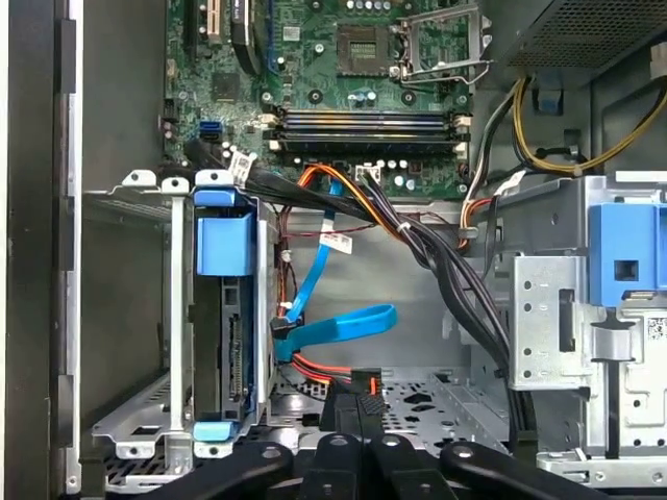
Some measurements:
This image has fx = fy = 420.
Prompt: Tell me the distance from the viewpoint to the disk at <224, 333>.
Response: Estimated at 7.5 inches.

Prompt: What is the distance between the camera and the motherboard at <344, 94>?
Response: It's about 13.0 inches away.

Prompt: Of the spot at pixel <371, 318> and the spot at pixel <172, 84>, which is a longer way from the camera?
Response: That would be the spot at pixel <172, 84>.

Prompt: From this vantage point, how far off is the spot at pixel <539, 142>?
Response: It's roughly 13.5 inches from the lens.

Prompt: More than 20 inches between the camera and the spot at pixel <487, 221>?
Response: No

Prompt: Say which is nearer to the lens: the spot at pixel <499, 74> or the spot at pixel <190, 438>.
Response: I'd say the spot at pixel <190, 438>.

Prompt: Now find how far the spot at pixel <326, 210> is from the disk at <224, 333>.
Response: 4.8 inches or so.

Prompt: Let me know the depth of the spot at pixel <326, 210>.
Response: It's 11.1 inches away.

